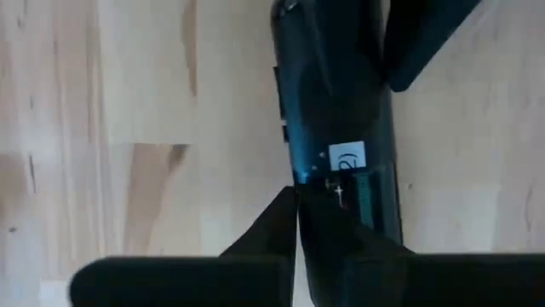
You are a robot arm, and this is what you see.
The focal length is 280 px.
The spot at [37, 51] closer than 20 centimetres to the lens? Yes.
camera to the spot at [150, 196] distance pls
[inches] Its depth is about 5.1 inches.
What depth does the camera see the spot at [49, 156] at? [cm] I'd say 13.0 centimetres.
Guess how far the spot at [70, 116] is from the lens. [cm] 12.7 centimetres, roughly.
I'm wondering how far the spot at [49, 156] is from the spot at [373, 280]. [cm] About 14.9 centimetres, straight-line.
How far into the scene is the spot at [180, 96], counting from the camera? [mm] It's about 123 millimetres away.
